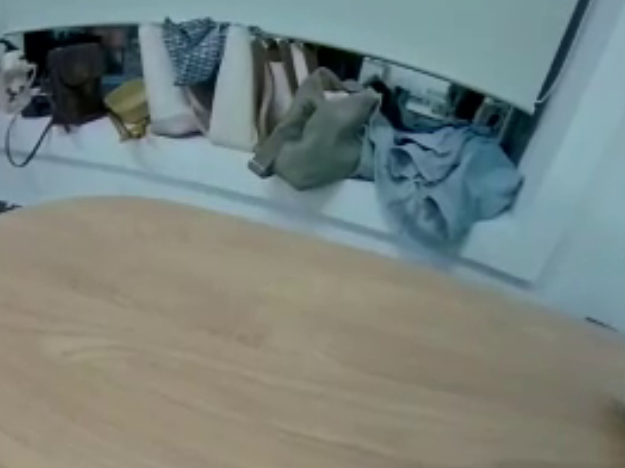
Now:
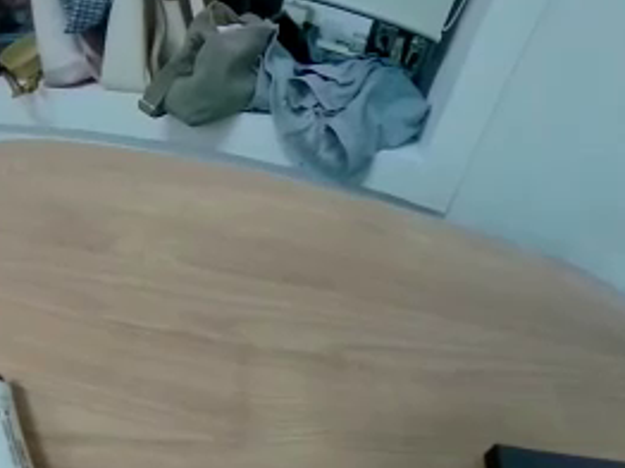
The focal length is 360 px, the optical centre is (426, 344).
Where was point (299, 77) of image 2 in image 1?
[400, 146]
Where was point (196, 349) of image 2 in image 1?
[369, 466]
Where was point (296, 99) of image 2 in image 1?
[397, 168]
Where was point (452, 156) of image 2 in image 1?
[546, 228]
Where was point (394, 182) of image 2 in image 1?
[490, 253]
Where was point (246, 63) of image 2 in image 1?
[353, 131]
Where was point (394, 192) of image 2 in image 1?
[490, 262]
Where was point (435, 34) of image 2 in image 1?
[527, 106]
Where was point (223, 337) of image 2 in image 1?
[392, 453]
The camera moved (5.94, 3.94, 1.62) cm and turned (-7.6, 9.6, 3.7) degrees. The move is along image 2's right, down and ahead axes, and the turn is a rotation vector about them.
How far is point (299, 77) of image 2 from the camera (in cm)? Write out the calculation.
Match in image 1: (400, 146)
Lens distortion: too large to triangulate
Estimated depth: about 61.1 cm
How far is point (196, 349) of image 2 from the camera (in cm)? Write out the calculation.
Match in image 1: (369, 466)
Lens distortion: too large to triangulate
Estimated depth: about 16.5 cm
